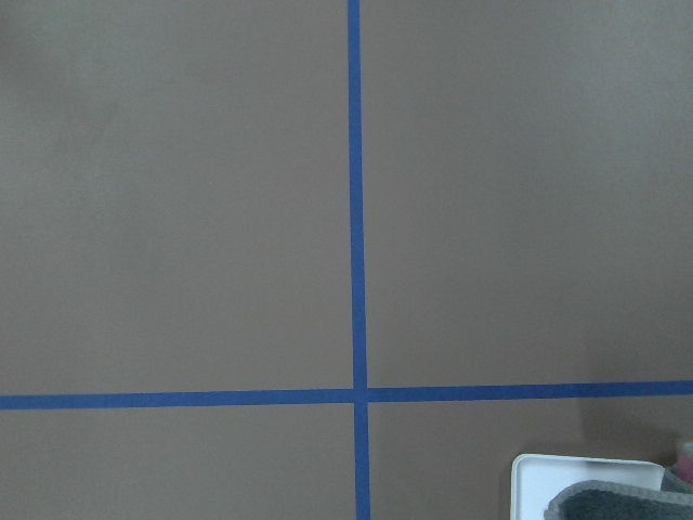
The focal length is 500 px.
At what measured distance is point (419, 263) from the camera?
0.377m

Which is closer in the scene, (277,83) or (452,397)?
(452,397)

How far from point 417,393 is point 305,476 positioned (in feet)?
0.318

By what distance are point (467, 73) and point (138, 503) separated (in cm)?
40.4

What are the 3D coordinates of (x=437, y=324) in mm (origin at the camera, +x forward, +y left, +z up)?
(369, -67, -45)

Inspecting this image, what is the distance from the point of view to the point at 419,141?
0.393 m

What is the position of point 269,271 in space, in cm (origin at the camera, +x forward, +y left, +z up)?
(37.7, 5.8, -0.6)

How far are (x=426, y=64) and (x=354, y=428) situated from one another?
0.940 ft

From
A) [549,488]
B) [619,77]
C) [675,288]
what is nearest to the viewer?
[549,488]

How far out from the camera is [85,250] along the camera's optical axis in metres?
0.381

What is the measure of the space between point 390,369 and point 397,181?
0.142 metres

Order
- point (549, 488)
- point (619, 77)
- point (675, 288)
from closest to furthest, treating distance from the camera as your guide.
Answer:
1. point (549, 488)
2. point (675, 288)
3. point (619, 77)

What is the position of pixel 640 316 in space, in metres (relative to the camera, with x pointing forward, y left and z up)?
(0.368, -0.215, -0.040)

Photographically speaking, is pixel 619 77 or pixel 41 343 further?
pixel 619 77

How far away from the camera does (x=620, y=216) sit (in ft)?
1.251

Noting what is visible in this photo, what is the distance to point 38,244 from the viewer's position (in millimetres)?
382

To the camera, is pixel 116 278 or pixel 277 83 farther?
pixel 277 83

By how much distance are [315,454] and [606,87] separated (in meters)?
0.360

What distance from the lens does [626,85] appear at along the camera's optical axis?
0.400 meters

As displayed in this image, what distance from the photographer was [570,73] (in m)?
0.402

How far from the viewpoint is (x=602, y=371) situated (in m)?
0.362

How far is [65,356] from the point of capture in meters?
0.367

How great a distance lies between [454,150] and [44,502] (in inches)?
15.44
